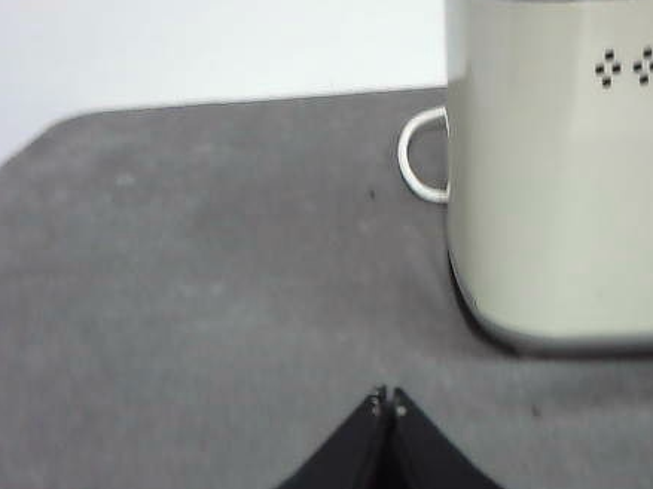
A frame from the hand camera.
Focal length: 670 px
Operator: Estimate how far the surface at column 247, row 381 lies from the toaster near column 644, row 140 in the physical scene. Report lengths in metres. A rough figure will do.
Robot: 0.21 meters.
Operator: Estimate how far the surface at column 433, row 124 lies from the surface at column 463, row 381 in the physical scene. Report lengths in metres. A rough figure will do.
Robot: 0.36 meters.
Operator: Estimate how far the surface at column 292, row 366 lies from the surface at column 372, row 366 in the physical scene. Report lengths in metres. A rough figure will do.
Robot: 0.04 meters.
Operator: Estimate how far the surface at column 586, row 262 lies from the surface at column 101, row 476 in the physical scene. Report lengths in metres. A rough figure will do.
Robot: 0.23 meters.
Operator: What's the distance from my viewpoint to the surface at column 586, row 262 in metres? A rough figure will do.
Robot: 0.28 meters.
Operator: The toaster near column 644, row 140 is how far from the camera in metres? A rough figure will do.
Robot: 0.25 meters.
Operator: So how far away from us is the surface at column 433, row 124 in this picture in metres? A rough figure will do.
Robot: 0.63 meters.
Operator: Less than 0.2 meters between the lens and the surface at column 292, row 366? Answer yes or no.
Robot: No.
